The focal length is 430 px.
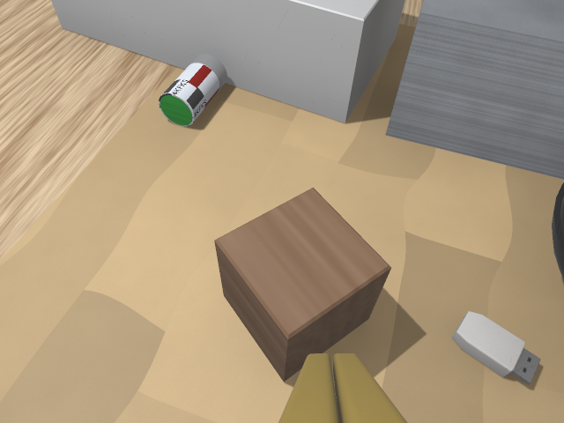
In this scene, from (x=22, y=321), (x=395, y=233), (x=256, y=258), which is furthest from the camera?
(x=395, y=233)

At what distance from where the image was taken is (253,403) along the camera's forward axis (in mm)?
189

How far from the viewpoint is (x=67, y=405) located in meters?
0.187

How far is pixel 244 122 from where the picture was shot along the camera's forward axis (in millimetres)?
302

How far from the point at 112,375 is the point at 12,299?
6.7 cm

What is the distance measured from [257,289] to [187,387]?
64 millimetres

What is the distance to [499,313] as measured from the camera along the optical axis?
21.7 cm

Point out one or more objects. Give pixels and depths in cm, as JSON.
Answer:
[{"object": "plug", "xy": [495, 347], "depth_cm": 19.6}, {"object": "battery", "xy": [193, 90], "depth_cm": 28.4}, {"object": "cube", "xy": [300, 279], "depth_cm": 16.8}, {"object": "block", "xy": [529, 79], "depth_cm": 23.6}]

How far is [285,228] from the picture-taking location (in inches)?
7.18

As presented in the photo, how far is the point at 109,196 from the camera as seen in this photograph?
25.8 centimetres

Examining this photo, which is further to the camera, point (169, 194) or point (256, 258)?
point (169, 194)

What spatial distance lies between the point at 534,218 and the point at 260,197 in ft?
0.546

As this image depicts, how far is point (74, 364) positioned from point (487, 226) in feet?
0.753

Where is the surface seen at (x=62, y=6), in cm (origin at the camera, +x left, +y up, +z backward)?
(17.2, 16.1, -34.7)

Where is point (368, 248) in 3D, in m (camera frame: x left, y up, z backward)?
(-0.036, -0.015, -0.178)

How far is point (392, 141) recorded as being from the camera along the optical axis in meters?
0.294

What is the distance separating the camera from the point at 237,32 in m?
0.289
